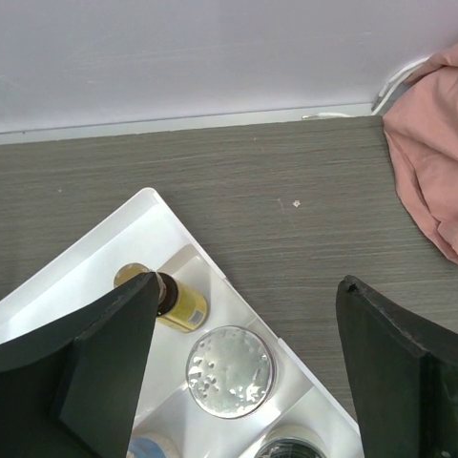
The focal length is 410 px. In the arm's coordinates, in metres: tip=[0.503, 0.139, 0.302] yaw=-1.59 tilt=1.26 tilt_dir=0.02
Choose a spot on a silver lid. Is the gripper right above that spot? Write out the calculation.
Silver lid: at (230, 363)
Going straight down, the gripper lands at: (282, 358)
Gap right in the image ≈ -0.026 m
Gap up in the image ≈ -0.016 m
Image right, in the arm's axes = (cos(yaw), sin(yaw)) = (cos(-1.59), sin(-1.59)) = (-0.019, -1.000)
Image up, in the arm's axes = (-sin(yaw), cos(yaw)) = (1.000, -0.019)
Move = gap right * image right + gap up * image up = -0.026 * (-0.019, -1.000) + (-0.016) * (1.000, -0.019) = (-0.016, 0.026) m
Target = tip + move = (0.503, 0.139) + (-0.016, 0.026) = (0.487, 0.165) m
Length of the move = sqrt((-0.016)^2 + 0.026^2) = 0.031 m
Lined up (within 0.02 m)? 0.031 >= 0.02, so no
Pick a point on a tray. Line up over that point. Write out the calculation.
Tray: at (142, 236)
Going straight down, the gripper lands at: (282, 358)
Gap right in the image ≈ -0.153 m
Gap up in the image ≈ 0.132 m
Image right, in the arm's axes = (cos(yaw), sin(yaw)) = (cos(-1.59), sin(-1.59)) = (-0.019, -1.000)
Image up, in the arm's axes = (-sin(yaw), cos(yaw)) = (1.000, -0.019)
Move = gap right * image right + gap up * image up = -0.153 * (-0.019, -1.000) + 0.132 * (1.000, -0.019) = (0.135, 0.150) m
Target = tip + move = (0.503, 0.139) + (0.135, 0.150) = (0.638, 0.289) m
Length of the move = sqrt(0.135^2 + 0.150^2) = 0.202 m
Lined up to begin with (within 0.02 m)? 0.202 >= 0.02, so no
